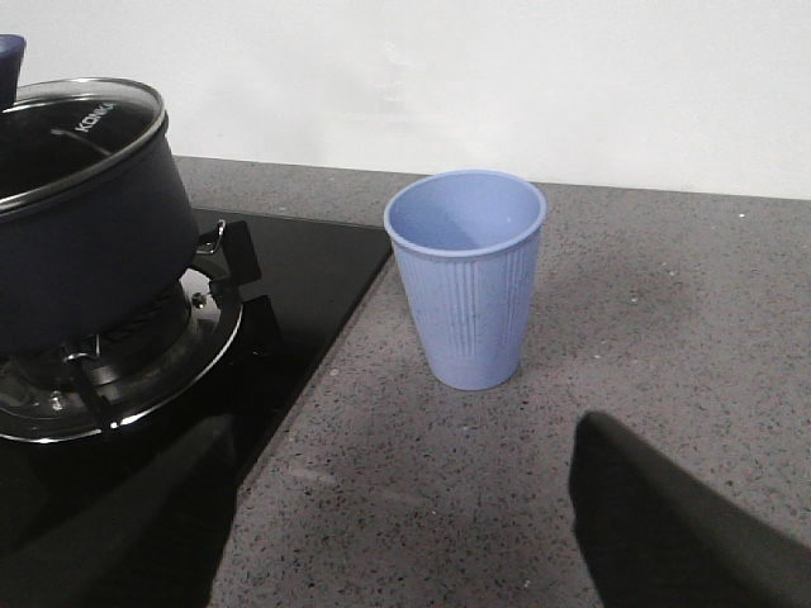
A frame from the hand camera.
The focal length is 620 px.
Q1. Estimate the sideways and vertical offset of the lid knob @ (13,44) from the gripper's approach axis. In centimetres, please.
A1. Left: 19.8 cm, then up: 7.7 cm.

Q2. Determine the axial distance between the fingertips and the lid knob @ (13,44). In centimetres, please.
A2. 24.4 cm.

